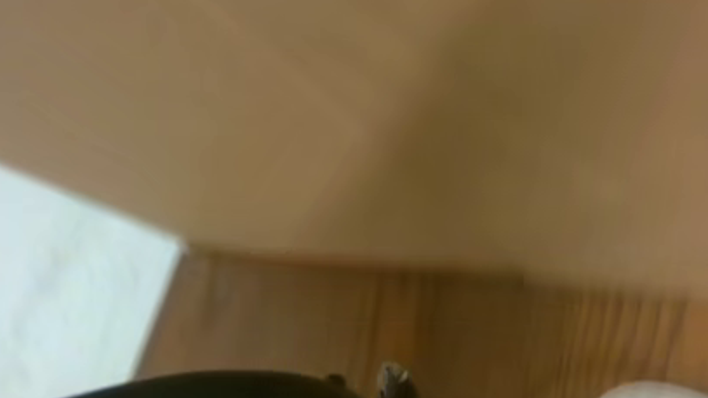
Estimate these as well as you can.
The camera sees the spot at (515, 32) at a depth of 6.6 in.
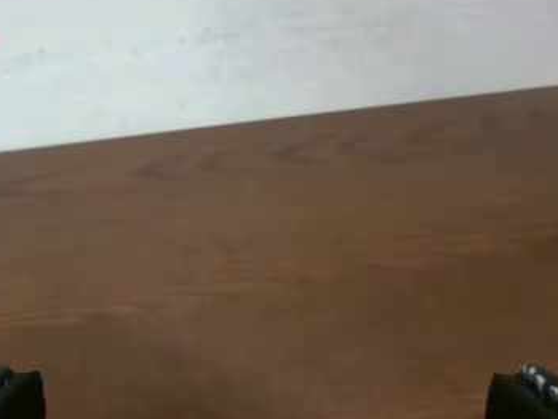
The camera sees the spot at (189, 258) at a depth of 23.6 in.
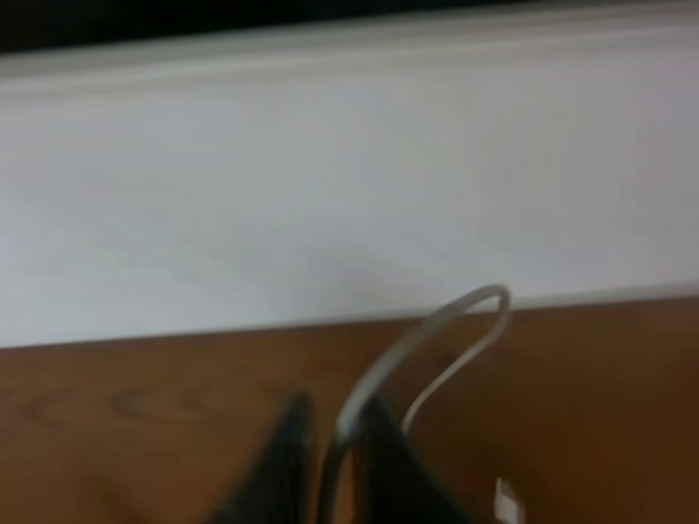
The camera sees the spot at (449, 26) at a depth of 18.1 in.
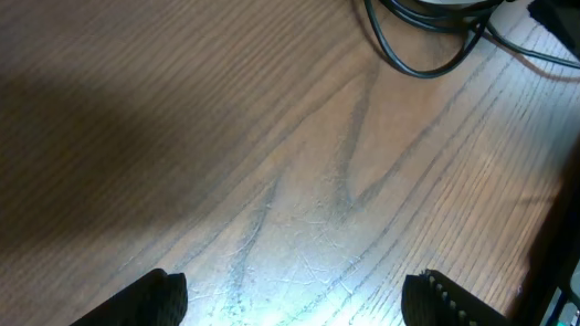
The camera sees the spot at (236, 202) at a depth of 8.1 in.
